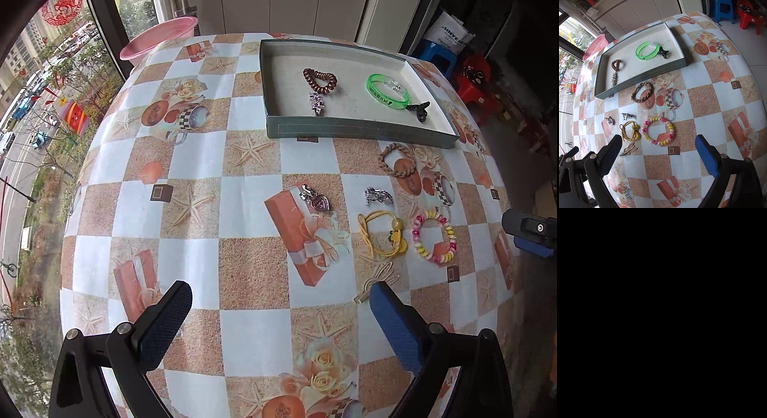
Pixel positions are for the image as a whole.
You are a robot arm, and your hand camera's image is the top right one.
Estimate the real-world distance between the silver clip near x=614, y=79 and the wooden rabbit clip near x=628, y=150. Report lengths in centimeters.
22.3
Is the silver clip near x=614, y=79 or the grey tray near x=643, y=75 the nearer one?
grey tray
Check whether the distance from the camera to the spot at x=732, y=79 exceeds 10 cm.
yes
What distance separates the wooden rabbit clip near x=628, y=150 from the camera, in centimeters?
21.9
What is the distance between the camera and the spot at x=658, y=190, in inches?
6.7
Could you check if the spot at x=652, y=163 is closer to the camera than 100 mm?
no
